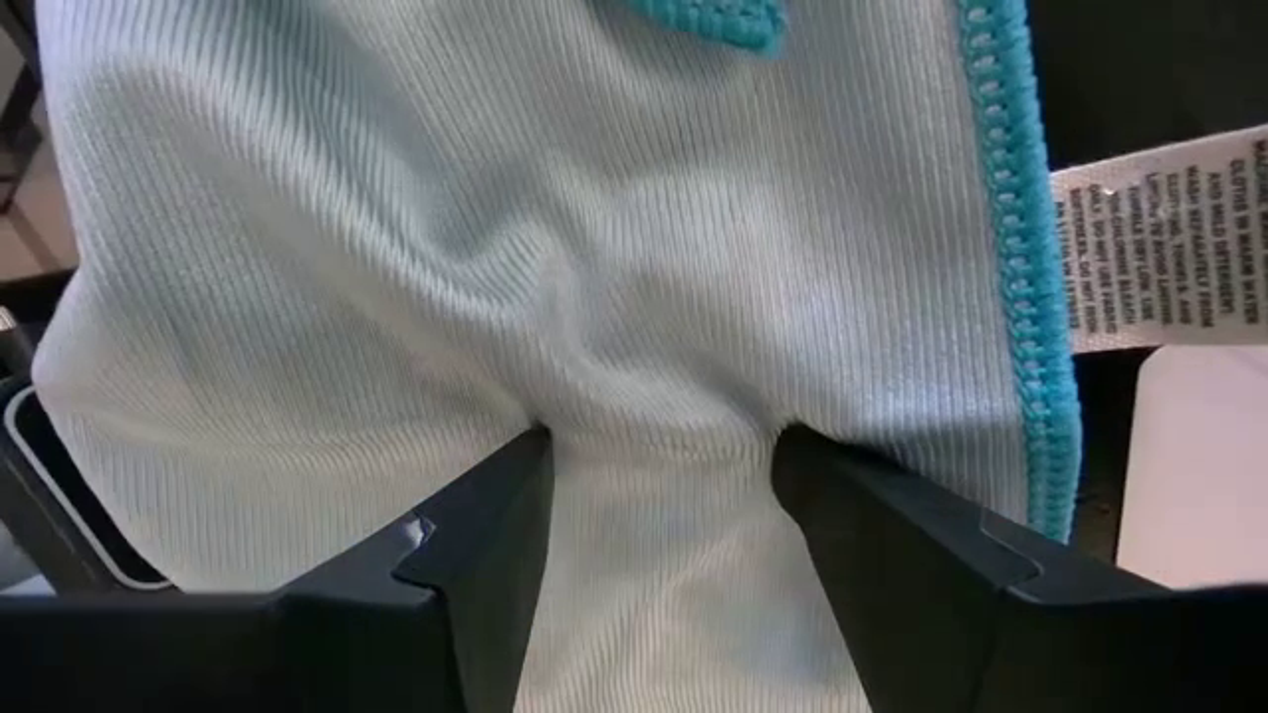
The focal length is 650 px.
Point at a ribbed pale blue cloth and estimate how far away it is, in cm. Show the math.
Pixel: (496, 258)
Opposite edges: (38, 356), (1011, 356)
Size in the image = 1011 - 38 = 973 px
Physical size ≈ 14.9 cm
Depth = focal length · physical size / size in the image = 650 · 14.9 / 973 = 10.0 cm
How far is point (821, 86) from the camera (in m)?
0.085
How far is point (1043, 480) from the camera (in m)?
0.086
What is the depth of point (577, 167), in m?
0.094
